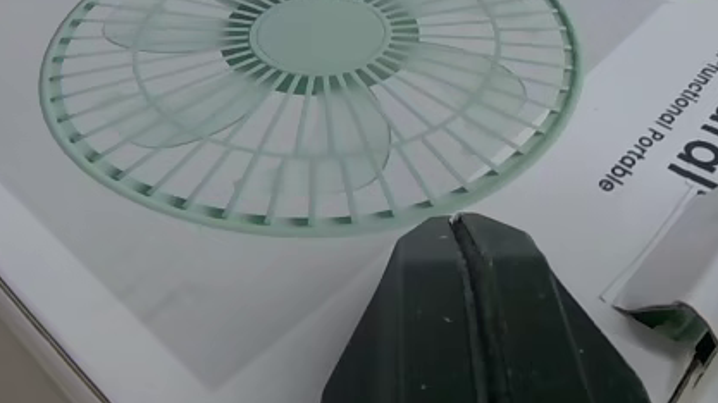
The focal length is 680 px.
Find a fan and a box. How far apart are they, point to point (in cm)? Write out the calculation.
Fan: at (336, 74), depth ~ 14.4 cm
Box: at (190, 57), depth ~ 14.7 cm
Gap across the image ~ 3.3 cm
Depth gap = 14.7 - 14.4 = 0.3 cm
Total distance = sqrt(gap across the image**2 + depth gap**2) = sqrt(3.3**2 + 0.3**2) = 3.3 cm
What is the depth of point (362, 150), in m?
0.128
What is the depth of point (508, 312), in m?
0.071
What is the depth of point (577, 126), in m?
0.133
